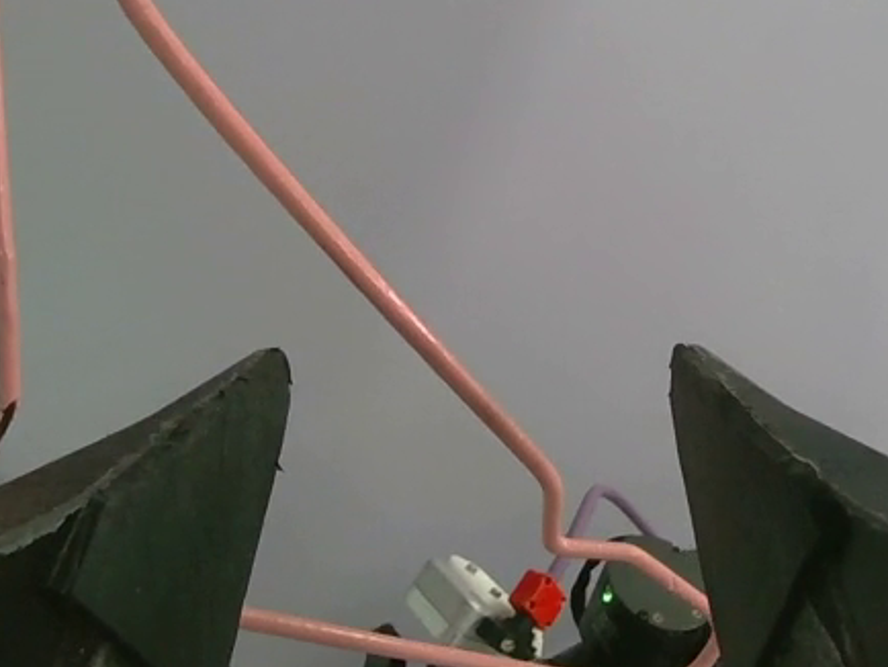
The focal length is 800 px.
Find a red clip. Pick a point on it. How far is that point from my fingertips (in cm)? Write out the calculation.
Where the fingertips would meet: pixel (480, 355), depth ~ 14.8 cm
Red clip: pixel (537, 596), depth ~ 35.2 cm
Ahead = object depth - fingertip depth = 35.2 - 14.8 = 20.4 cm
Right of the fingertips ~ 1.4 cm
Down from the fingertips ~ 14.1 cm
Straight-line distance = sqrt(ahead**2 + right**2 + down**2) = sqrt(20.4**2 + 1.4**2 + 14.1**2) = 24.8 cm
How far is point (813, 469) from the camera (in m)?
0.086
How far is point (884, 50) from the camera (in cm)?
64.9
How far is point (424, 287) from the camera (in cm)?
66.5
